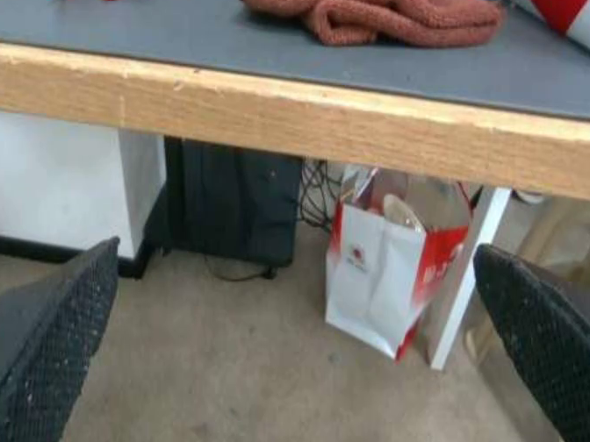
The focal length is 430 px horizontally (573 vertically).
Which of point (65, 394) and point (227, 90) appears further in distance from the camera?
point (227, 90)

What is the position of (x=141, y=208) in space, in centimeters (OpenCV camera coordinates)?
(-42.5, -2.6, 114.4)

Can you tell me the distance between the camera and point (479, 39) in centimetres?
24.9

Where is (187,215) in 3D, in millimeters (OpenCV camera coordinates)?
(-317, -12, 1223)

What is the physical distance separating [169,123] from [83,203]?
98.9cm

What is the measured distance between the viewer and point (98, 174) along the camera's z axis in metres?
1.019

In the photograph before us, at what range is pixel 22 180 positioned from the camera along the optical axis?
1.044m

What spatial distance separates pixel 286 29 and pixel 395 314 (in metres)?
0.844

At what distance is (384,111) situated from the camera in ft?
0.644

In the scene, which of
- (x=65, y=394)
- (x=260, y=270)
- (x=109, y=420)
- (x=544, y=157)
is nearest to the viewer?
(x=65, y=394)

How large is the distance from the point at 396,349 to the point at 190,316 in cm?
52.1

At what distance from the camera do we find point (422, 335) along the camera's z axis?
1105 mm

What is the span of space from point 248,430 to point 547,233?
687mm

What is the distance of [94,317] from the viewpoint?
0.336ft

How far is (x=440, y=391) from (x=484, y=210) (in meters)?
0.334

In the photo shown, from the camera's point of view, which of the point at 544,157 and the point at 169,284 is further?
the point at 169,284

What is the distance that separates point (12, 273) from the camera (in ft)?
3.621

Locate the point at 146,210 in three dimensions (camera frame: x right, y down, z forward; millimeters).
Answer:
(-423, -21, 1172)

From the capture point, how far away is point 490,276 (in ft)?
0.391

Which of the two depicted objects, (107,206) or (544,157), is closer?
(544,157)

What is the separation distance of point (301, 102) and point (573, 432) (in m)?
0.140

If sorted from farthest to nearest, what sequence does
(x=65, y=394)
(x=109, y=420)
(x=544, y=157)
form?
1. (x=109, y=420)
2. (x=544, y=157)
3. (x=65, y=394)

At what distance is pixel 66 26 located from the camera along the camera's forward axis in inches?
8.67
